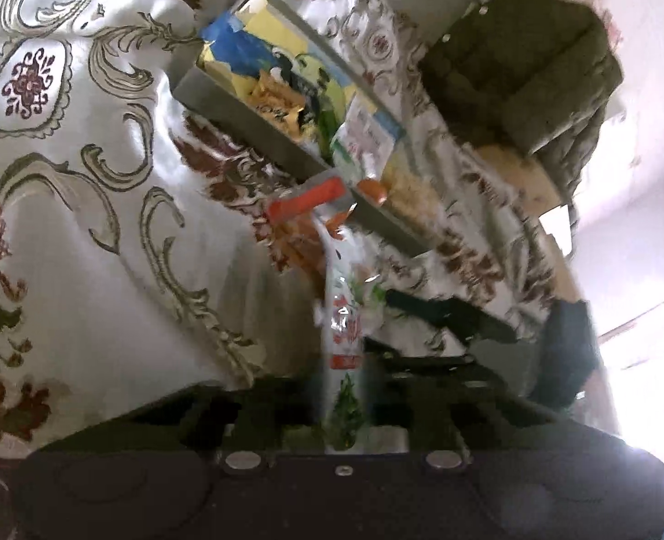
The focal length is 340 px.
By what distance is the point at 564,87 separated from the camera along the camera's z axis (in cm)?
60.2

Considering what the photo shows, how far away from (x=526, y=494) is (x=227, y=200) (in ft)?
0.750

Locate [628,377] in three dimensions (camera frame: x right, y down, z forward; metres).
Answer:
(2.683, 0.956, 2.109)

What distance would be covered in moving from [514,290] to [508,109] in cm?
44.8

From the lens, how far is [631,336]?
213.2 centimetres

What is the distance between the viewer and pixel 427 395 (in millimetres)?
86

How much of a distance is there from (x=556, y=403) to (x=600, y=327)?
124.37 inches

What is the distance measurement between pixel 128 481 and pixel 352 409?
11.3cm

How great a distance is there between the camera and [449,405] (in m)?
0.080

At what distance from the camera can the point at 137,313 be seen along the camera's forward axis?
128 mm

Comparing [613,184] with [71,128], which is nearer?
[71,128]

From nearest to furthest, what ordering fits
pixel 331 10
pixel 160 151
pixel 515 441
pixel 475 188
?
pixel 515 441 < pixel 160 151 < pixel 331 10 < pixel 475 188

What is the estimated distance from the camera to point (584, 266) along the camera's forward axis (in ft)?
8.227

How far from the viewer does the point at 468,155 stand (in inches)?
27.43

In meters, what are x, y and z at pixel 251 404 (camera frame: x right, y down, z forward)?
(-0.021, 0.034, 0.082)

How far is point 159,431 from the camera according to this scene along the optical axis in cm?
6.4

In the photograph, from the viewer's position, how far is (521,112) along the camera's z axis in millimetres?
650

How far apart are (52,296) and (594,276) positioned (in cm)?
340.5

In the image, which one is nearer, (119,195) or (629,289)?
(119,195)

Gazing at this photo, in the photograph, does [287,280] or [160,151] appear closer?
[160,151]

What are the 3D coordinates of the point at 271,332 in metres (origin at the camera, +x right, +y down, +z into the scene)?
(-0.037, 0.038, 0.205)

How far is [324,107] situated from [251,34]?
13.6cm

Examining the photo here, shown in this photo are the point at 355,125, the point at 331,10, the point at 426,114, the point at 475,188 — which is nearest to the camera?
the point at 355,125
